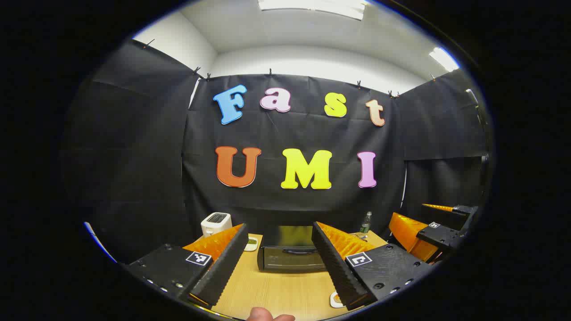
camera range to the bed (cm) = Not found
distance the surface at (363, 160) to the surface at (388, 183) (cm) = 29.9
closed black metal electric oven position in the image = (290, 254)
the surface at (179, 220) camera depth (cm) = 67.9
